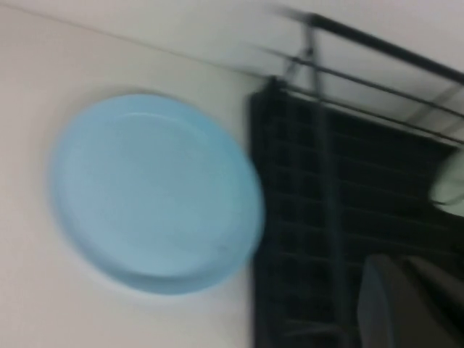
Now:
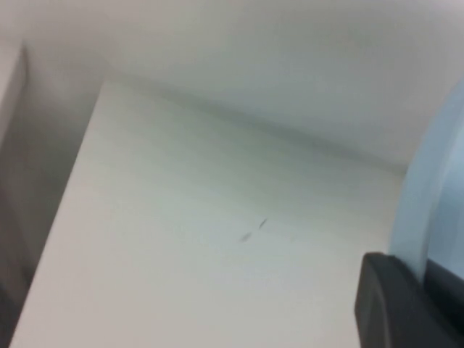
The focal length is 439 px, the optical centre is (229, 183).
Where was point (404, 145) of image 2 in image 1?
[268, 28]
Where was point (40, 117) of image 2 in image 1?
out of view
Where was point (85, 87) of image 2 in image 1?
out of view
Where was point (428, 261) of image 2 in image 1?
on the gripper
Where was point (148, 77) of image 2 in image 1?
out of view
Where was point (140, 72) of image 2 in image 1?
out of view
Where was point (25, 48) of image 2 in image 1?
out of view
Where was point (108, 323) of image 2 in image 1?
out of view
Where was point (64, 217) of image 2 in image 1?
out of view
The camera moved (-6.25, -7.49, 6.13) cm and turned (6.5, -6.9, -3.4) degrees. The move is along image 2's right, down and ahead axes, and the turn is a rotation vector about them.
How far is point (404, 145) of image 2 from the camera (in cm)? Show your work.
In image 1: (268, 28)
Lens distortion: small
Without the rotation = (268, 28) rotated by (-6.5, 6.9, 3.4) degrees = (328, 84)
Parallax in x = 328 - 404 = -76 px
Pixels from centre = 328 - 229 = 99 px
Depth = (focal length * move right - pixels from centre * move ahead) / parallax = (439 * (-6.25) - 99 * 6.13) / (-76) = (-2743.75 - 606.87) / (-76) = -3350.62 / (-76) = 44.1 cm
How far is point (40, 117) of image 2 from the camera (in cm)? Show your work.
In image 1: out of view, so can't triangulate
Depth: about 49.1 cm
